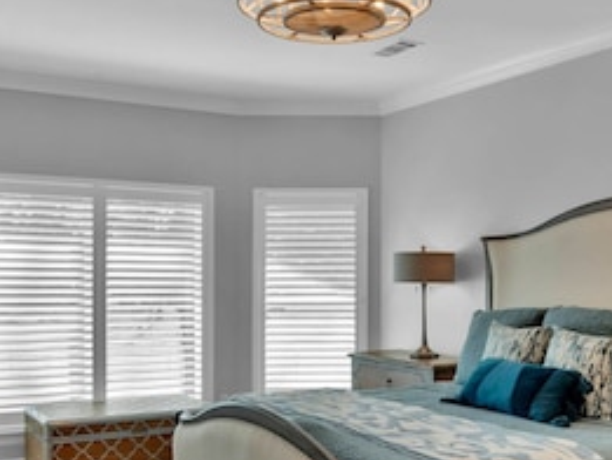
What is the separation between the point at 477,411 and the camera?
3.76m

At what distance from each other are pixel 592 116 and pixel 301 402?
245 cm

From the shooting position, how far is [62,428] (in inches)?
191

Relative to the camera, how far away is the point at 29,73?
5500mm

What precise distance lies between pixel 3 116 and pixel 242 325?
2.29 meters

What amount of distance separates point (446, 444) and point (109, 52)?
131 inches

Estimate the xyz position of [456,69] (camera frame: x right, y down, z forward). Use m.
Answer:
(1.00, -1.06, 5.46)

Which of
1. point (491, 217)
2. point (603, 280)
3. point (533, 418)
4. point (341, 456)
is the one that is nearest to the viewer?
point (341, 456)

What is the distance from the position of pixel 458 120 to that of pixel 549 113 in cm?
81

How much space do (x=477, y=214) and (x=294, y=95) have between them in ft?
5.50

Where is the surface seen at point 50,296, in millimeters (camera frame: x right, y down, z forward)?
(-1767, 468, 5519)

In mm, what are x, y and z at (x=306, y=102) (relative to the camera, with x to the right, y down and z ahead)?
(-1, -982, 6320)

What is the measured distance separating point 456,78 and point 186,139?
2024 millimetres

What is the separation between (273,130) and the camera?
632 cm

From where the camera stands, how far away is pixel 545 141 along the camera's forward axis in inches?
199

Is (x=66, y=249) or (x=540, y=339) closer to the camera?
(x=540, y=339)

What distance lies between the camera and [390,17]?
2.88 metres

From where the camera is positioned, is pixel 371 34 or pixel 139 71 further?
pixel 139 71

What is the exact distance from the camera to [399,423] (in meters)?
3.25

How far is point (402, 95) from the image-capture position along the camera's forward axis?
20.1 feet

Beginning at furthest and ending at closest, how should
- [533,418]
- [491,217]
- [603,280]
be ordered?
[491,217]
[603,280]
[533,418]

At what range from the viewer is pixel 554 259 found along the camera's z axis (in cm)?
481

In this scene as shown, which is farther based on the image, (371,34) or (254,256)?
(254,256)
